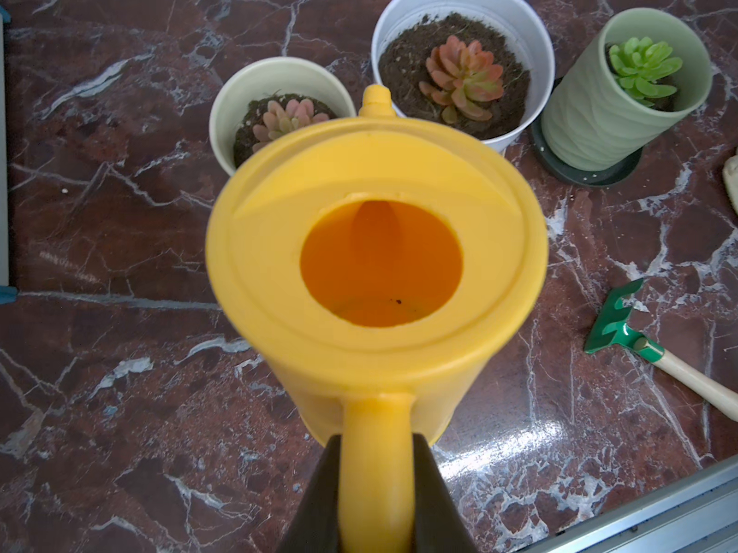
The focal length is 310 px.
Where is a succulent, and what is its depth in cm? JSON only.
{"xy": [462, 70], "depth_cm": 22.9}
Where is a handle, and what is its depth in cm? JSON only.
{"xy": [376, 479], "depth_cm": 5.8}
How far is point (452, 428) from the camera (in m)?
0.28
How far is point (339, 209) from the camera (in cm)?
8.8
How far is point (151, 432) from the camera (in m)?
0.27
